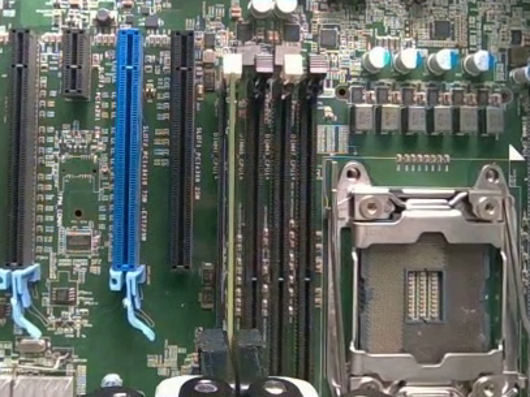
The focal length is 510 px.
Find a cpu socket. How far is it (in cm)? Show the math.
Position in the image: (427, 288)
Edges: (328, 291), (523, 297)
Span in pixels = sqrt((523 - 328)^2 + (297 - 291)^2) = 195 px
Real span ≈ 7.8 cm
Distance = focal length * real span / span in pixels = 510 * 7.8 / 195 = 20.4 cm
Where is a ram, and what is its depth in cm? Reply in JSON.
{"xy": [232, 210], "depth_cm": 19.9}
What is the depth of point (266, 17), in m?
0.204
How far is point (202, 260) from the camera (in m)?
0.202
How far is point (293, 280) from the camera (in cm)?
20.1
